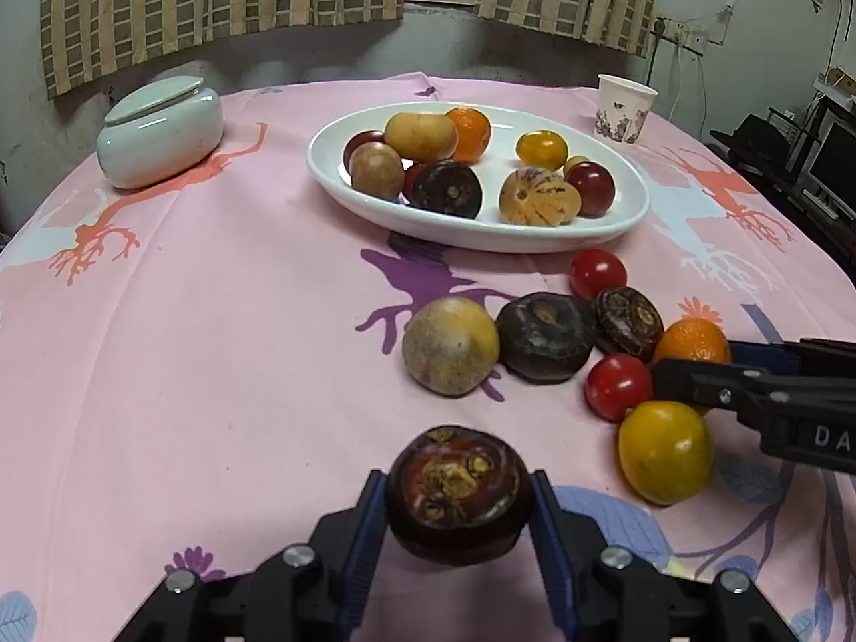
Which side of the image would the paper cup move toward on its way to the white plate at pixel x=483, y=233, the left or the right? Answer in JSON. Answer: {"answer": "left"}
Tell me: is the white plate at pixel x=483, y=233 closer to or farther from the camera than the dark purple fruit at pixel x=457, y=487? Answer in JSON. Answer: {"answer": "farther"}
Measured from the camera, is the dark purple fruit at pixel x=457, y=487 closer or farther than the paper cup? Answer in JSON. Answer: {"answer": "closer"}
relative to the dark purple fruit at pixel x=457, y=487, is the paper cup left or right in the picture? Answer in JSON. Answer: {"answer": "right"}
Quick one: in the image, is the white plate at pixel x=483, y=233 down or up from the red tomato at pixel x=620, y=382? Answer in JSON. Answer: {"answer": "up"}
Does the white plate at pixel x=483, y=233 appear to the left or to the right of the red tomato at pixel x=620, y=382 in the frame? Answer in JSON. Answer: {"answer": "left"}
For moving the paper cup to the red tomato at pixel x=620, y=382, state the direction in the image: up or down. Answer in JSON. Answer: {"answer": "down"}
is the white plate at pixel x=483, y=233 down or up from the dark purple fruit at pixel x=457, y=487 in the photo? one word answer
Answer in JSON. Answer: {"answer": "up"}
